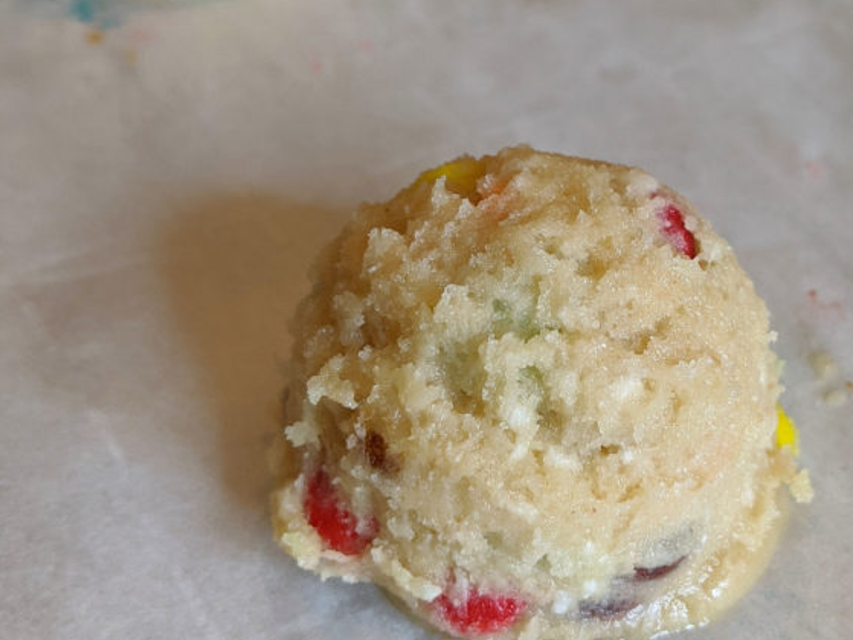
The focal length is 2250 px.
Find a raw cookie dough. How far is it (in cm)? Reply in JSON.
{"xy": [536, 408], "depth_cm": 17.0}
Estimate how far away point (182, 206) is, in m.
0.205
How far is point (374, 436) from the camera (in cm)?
17.1
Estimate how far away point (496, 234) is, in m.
0.175
